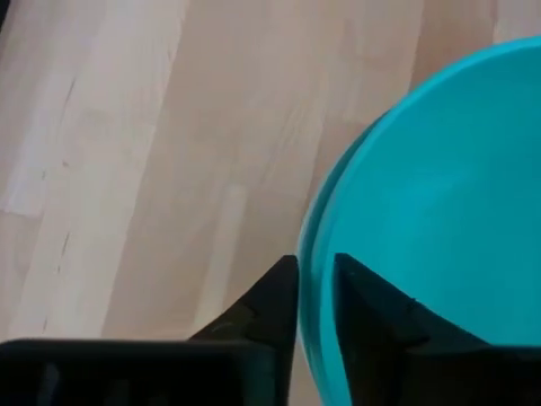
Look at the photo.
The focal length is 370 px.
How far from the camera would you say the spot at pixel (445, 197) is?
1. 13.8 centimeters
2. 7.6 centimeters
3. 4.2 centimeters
1
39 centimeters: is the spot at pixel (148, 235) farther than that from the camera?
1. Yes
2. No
2
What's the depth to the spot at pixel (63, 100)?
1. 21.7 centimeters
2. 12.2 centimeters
1
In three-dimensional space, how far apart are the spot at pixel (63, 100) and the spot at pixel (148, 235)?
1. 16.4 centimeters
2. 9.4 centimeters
2
